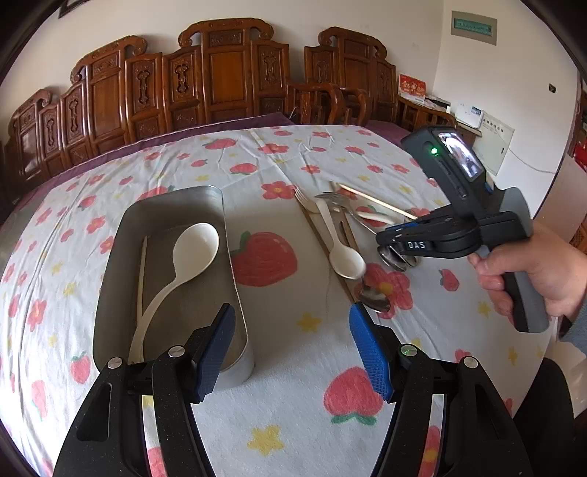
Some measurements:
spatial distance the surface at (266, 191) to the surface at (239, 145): 22.0 cm.
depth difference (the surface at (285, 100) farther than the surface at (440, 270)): 81.6 cm.
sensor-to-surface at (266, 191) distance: 33.6 cm.
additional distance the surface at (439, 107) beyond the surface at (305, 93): 35.2 cm.
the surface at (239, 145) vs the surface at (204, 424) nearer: The surface at (204, 424).
